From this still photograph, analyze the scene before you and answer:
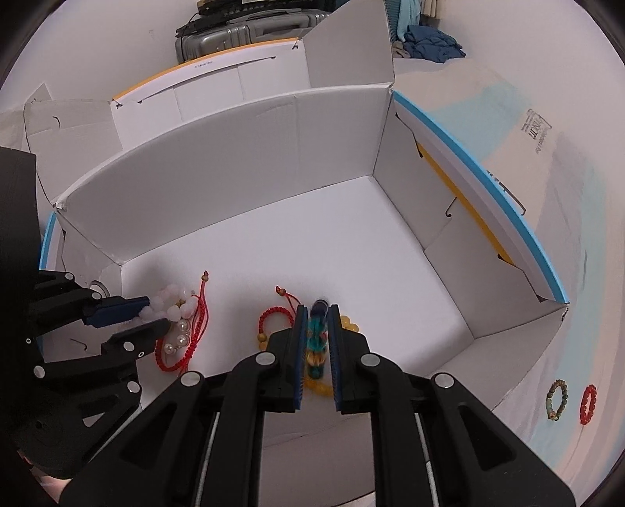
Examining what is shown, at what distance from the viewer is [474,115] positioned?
1.360ft

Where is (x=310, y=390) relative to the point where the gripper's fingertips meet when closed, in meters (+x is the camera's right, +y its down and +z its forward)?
(-0.008, 0.073, 0.042)

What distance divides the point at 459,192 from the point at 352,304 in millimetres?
131

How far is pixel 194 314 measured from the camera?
0.192 m

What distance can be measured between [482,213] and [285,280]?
6.86 inches

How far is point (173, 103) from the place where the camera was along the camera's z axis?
0.277 meters

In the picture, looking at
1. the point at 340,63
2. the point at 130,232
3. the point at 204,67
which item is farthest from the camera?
the point at 204,67

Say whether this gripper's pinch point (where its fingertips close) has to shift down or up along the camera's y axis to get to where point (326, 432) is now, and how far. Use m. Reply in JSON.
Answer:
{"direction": "down", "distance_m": 0.101}

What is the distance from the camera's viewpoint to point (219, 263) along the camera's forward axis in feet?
0.728

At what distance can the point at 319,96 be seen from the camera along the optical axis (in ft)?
0.553

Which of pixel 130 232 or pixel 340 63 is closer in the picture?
pixel 130 232

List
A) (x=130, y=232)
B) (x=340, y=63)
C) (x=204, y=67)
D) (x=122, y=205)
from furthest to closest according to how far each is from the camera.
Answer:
(x=204, y=67)
(x=340, y=63)
(x=130, y=232)
(x=122, y=205)

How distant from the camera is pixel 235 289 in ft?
0.689

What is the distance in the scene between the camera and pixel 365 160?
0.834ft

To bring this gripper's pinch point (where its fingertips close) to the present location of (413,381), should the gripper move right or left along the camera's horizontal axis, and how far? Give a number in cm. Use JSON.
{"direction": "right", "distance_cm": 3.1}

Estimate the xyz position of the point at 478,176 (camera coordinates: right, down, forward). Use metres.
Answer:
(0.112, -0.055, 0.136)

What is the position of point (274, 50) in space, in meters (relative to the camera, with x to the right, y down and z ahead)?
(-0.073, -0.338, 0.288)

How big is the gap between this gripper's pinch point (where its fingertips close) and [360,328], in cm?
8.2

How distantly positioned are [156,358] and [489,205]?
30.0 cm

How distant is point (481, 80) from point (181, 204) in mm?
915

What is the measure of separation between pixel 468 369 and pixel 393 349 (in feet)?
0.227

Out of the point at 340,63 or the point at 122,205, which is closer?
the point at 122,205

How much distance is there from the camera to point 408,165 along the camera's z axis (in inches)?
8.15

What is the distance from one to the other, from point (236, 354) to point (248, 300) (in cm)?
5.0

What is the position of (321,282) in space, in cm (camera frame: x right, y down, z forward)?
(0.2, 2.5, 21.7)

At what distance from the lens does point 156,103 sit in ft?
0.865
